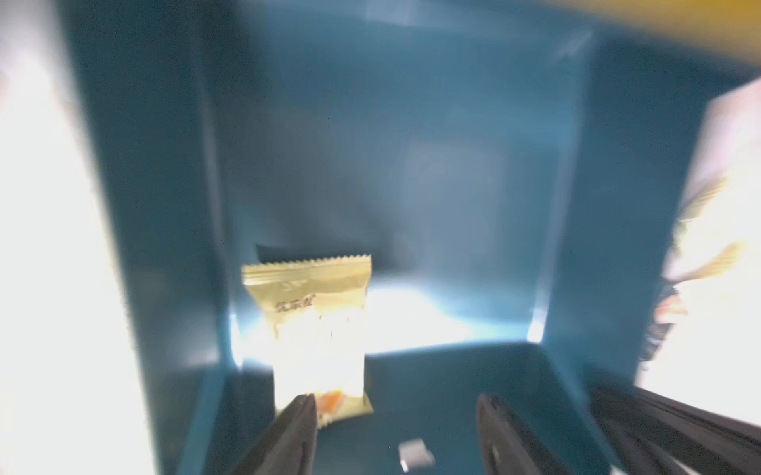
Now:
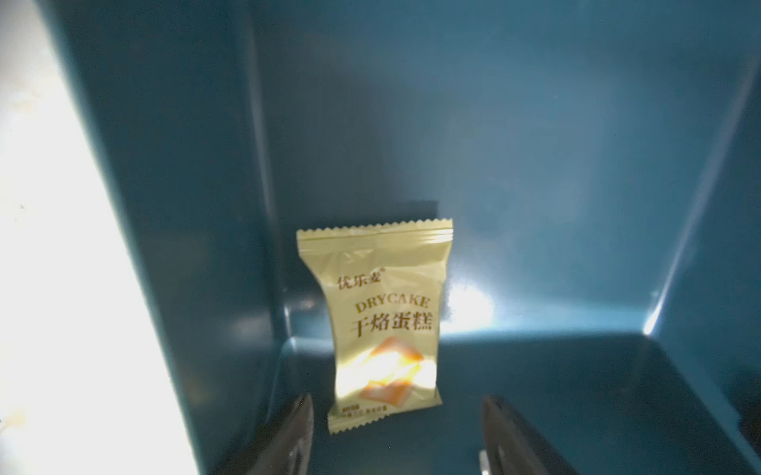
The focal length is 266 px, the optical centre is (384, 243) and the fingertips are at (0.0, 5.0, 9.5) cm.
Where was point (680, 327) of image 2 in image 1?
[555, 335]
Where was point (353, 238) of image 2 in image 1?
[291, 271]
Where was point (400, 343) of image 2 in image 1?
[332, 358]
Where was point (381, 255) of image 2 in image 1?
[313, 284]
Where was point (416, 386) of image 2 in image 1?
[347, 395]
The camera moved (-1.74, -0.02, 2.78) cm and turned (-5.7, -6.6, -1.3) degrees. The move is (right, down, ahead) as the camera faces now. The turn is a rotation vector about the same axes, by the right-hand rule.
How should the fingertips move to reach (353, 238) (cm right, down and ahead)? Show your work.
In image 1: (291, 271)
Lens distortion: small
With the camera's turn undone = (291, 271) rotated by (5.7, 6.6, 1.3) degrees = (324, 242)
Shift in x = 324 - 353 = -29 px
Pixels from centre = 324 - 384 = -60 px
Depth = (focal length * move right - pixels from centre * move ahead) / shift = (266 * (-1.74) - (-60) * 2.78) / (-29) = (-462.84 - (-166.8)) / (-29) = -296.04 / (-29) = 10.2 cm
Right of the camera = (x - centre x) * depth / focal length = (353 - 384) * 10.2 / 266 = -1.2 cm
Down from the camera = (y - centre y) * depth / focal length = (238 - 243) * 10.2 / 266 = -0.2 cm
From the fingertips = (right, down, depth) - fingertips = (-1.2, -0.2, 10.2) - (0.0, 5.0, 9.5) = (-1.2, -5.2, 0.7) cm
Between the fingers? no
